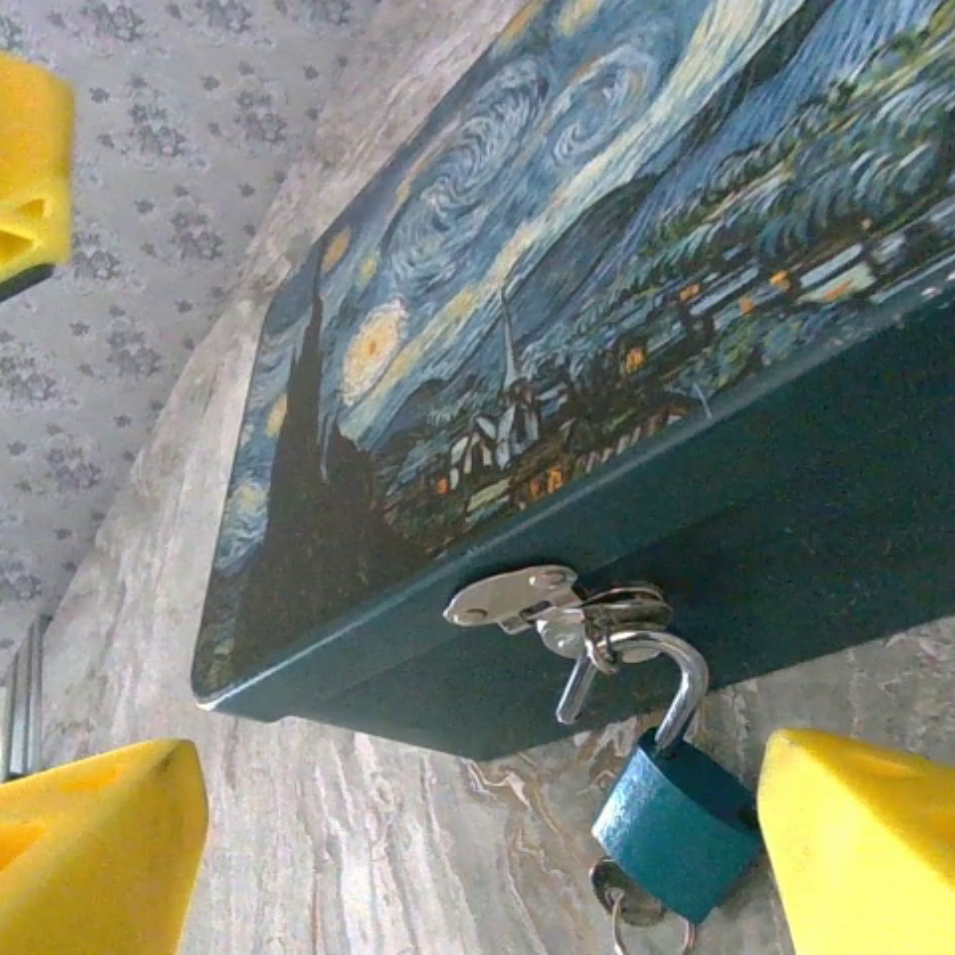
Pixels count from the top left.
Which side of the hasp located at (522,595), left or right from the camera's view, is farther from the padlock located at (681,812) for a hand to reach in?
1. left
2. right
-> 1.
If an outpainting tool extended the scene outward past the hasp located at (522,595), away from the padlock located at (681,812), which border would grow, right or left?
1. left
2. right
-> 1.
